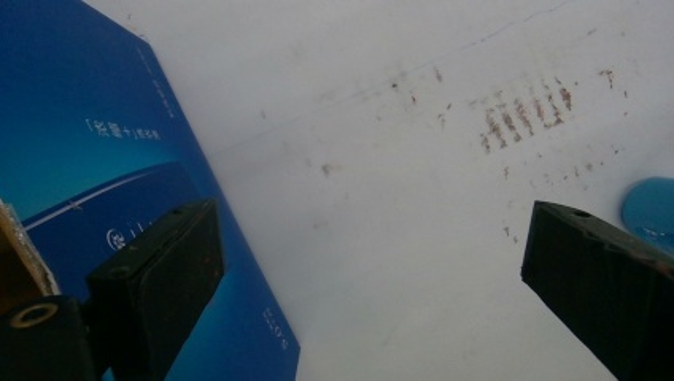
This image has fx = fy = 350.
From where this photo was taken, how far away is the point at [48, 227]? 10.0 cm
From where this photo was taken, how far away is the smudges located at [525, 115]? 25.5 cm
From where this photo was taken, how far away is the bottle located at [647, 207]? 24.2 cm
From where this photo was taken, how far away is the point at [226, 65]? 24.2 cm
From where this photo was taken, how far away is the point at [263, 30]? 23.9 cm
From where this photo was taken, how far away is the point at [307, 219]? 25.9 cm
